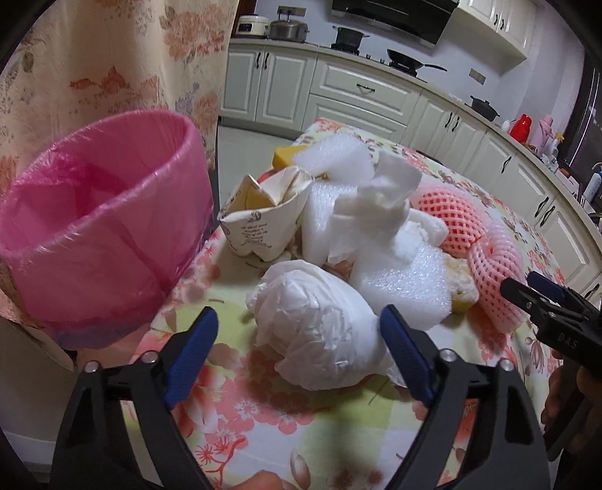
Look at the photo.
Q: please estimate depth for the spot at pixel (266, 435)
Use mm.
A: 106 millimetres.
Q: So how far away from us is the spot at pixel (152, 155) in this picture? Use mm.
A: 243 millimetres.
Q: Estimate the distance between the camera and the spot at pixel (384, 392). Use mm.
A: 135 millimetres.
